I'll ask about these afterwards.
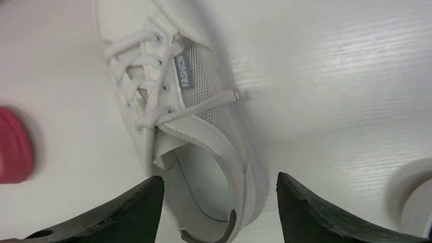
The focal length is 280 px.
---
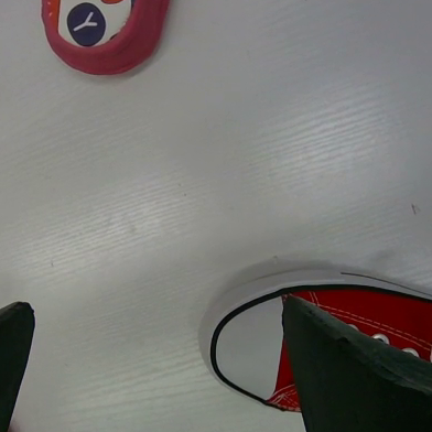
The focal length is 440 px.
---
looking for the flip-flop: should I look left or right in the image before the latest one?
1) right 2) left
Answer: 2)
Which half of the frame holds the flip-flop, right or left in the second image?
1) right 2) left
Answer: 2)
